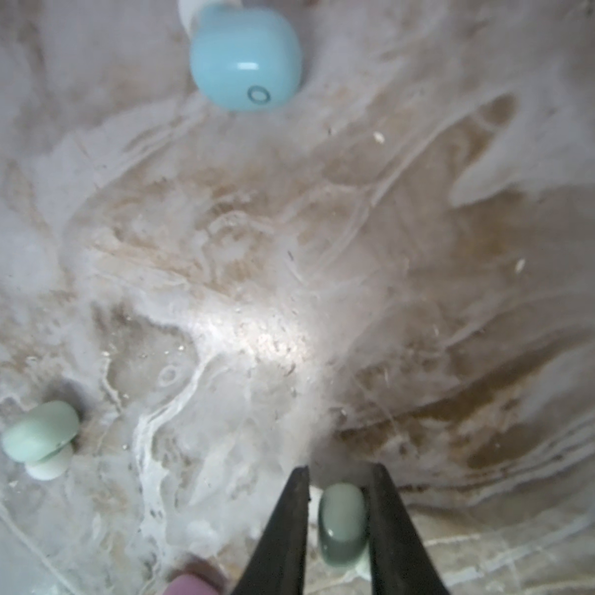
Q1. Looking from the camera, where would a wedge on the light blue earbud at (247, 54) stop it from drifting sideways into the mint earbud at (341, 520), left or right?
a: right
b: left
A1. a

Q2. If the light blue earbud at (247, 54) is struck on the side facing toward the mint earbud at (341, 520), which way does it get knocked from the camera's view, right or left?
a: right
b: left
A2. b

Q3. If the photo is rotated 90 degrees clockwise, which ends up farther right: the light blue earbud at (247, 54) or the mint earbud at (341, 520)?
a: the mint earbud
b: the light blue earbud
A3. b

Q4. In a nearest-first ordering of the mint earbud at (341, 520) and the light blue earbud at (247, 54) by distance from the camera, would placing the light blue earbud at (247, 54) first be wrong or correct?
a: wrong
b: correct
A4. b

